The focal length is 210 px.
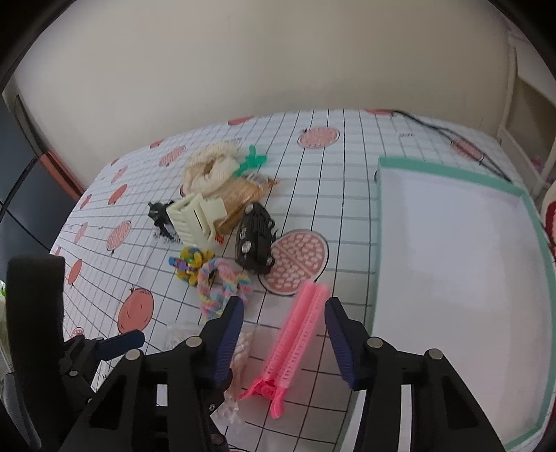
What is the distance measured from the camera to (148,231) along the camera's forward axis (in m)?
0.266

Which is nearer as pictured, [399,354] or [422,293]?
[399,354]

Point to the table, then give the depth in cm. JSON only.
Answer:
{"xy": [347, 174], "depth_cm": 23.7}

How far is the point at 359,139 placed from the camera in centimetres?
27.1

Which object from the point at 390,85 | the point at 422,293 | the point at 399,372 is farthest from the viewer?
the point at 390,85

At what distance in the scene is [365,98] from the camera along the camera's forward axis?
361 millimetres

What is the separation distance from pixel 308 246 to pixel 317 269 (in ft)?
0.085

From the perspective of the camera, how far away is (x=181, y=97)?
42.8 centimetres

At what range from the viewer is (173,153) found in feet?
1.282

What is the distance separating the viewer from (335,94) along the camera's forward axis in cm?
37.5

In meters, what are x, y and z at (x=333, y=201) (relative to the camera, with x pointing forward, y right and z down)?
(0.220, 0.053, -0.046)

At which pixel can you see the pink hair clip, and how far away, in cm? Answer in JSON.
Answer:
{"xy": [295, 342], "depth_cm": 13.4}

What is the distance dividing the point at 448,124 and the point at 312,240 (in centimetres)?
36.1

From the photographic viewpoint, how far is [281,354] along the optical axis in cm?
13.0

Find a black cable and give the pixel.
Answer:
(448, 133)

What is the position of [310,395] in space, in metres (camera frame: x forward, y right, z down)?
(0.128, 0.020, 0.110)

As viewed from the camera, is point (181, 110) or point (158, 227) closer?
point (158, 227)

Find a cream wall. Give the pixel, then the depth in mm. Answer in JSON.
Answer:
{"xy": [243, 62], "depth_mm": 341}

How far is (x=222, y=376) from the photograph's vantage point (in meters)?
0.071

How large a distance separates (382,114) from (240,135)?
0.262m

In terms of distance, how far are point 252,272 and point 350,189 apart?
137mm
